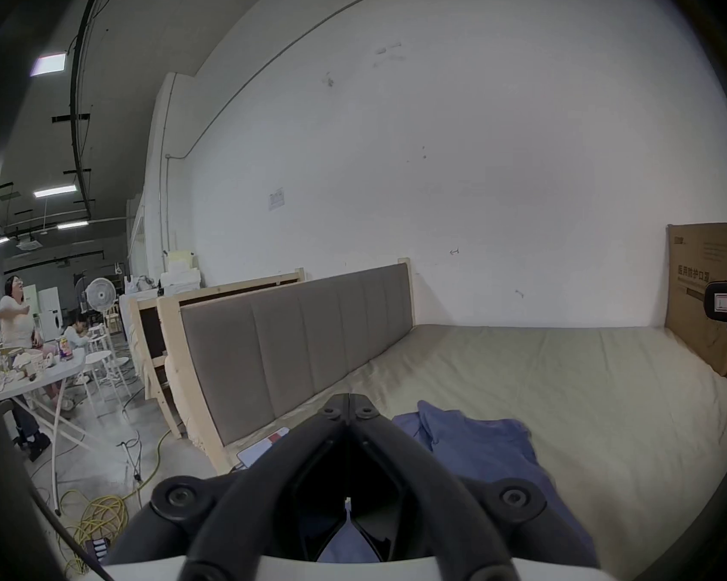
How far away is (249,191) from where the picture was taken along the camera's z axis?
2.131 meters

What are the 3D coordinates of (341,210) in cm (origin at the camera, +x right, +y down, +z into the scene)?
(-14.5, -53.8, 157.5)

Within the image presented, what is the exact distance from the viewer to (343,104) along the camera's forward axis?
140.1 cm

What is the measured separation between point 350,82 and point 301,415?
1990 millimetres

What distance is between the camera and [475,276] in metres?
1.189

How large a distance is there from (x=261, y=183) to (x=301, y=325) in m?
1.878

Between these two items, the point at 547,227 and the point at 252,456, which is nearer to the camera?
the point at 252,456

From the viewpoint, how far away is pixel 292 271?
1.932 meters

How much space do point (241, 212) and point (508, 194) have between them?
237.5 centimetres

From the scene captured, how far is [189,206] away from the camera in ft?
10.296

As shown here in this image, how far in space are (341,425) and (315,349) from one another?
0.666 metres

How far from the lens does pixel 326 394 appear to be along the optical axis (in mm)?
716

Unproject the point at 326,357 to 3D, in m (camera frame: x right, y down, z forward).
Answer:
(-0.117, 0.217, 0.763)

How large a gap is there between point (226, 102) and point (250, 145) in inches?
45.97

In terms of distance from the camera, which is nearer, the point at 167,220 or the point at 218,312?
the point at 218,312

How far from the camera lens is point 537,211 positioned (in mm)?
949

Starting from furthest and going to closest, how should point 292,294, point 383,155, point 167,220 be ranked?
point 167,220, point 383,155, point 292,294

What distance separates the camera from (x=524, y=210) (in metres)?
0.986

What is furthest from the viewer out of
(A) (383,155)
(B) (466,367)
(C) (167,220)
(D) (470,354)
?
(C) (167,220)

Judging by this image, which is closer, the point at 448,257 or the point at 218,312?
the point at 218,312

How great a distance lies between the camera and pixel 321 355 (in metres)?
0.744

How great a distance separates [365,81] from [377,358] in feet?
5.722

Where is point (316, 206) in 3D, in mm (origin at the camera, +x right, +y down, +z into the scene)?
(-335, -613, 1687)
